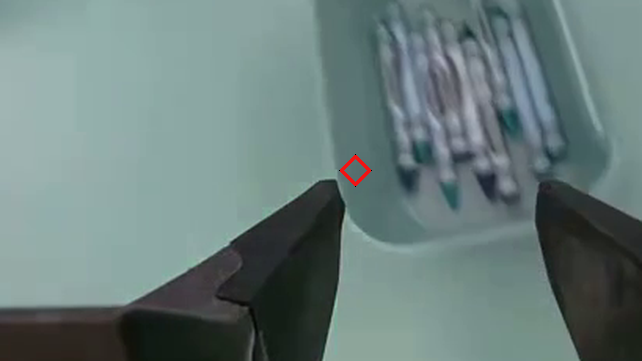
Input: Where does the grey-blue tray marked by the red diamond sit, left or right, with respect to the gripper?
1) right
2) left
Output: 2
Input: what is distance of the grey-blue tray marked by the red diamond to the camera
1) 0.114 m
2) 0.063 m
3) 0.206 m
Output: 3
